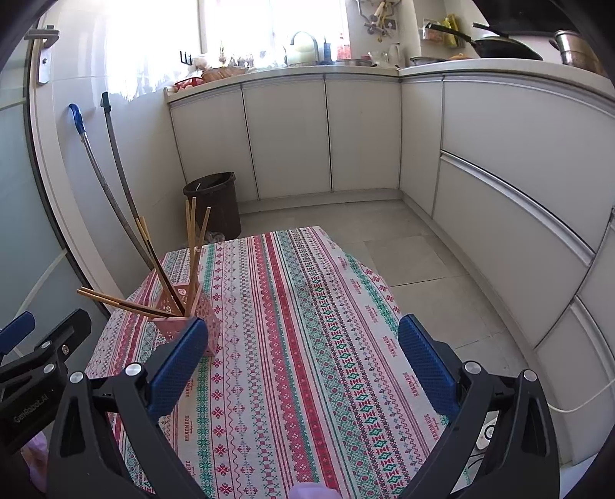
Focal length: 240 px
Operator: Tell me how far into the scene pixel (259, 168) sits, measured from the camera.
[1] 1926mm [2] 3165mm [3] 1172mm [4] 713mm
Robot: [3]
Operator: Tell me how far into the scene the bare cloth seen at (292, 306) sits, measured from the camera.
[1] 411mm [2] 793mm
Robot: [1]
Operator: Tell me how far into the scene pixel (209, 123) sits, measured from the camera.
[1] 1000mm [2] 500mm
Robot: [1]
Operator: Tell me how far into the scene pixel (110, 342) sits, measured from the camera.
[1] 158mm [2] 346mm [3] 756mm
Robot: [2]
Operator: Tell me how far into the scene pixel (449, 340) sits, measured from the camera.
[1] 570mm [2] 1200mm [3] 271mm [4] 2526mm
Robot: [1]
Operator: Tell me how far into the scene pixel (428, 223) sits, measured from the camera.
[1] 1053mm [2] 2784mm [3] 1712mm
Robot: [1]
